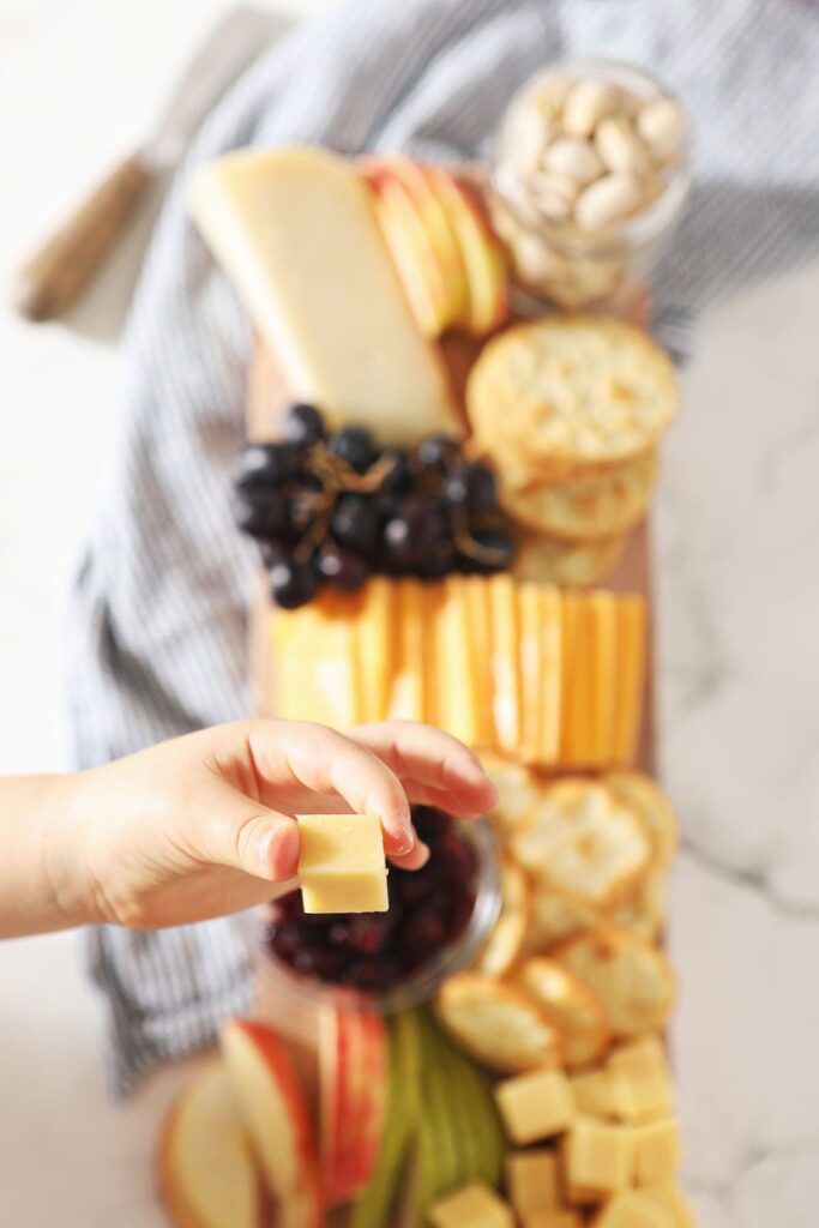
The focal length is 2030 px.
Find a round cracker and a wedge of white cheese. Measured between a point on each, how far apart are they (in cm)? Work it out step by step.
Round cracker: at (572, 393), depth: about 72.6 cm
Wedge of white cheese: at (323, 290), depth: about 73.9 cm
Offset across the image: about 9.8 cm
Depth offset = 73.9 - 72.6 = 1.3 cm
Total distance = sqrt(offset across the image^2 + depth offset^2) = sqrt(9.8^2 + 1.3^2) = 9.9 cm
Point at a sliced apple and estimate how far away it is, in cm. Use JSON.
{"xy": [350, 1097], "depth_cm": 69.4}
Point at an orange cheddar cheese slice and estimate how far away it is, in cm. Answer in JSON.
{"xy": [550, 674], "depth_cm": 69.8}
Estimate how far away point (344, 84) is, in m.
0.802
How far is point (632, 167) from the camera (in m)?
0.709
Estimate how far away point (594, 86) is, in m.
0.714
